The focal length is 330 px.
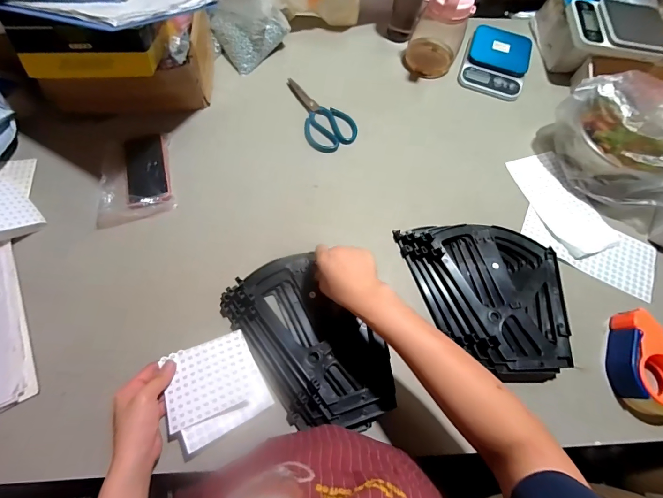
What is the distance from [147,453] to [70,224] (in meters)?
0.421

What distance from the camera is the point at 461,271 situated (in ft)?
2.033

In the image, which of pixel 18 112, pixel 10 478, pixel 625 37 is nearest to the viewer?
pixel 10 478

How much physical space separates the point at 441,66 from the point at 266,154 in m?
0.495

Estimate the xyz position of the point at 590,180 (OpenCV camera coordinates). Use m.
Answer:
(0.508, -0.139, 0.681)

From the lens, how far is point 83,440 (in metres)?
0.473

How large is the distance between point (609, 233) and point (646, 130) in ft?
0.645

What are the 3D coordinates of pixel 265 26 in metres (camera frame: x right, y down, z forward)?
(-0.155, -0.517, 0.741)

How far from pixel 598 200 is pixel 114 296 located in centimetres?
93.8

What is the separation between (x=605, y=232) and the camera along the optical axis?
0.698 metres

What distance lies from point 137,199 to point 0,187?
0.245 meters

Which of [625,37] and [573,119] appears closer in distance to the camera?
[573,119]

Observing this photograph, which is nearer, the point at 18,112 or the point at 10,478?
the point at 10,478

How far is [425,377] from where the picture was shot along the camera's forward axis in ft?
1.328

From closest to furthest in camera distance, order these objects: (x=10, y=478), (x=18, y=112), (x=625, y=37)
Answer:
(x=10, y=478)
(x=18, y=112)
(x=625, y=37)

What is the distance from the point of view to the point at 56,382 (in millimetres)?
490

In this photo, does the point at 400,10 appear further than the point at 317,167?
Yes

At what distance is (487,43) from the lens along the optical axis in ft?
2.738

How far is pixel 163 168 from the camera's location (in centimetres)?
62.9

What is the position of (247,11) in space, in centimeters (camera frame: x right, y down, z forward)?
(-19.1, -54.1, 72.1)

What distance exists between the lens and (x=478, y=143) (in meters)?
0.763

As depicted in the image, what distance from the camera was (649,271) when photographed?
0.670 metres

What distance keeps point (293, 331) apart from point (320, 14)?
77.4cm
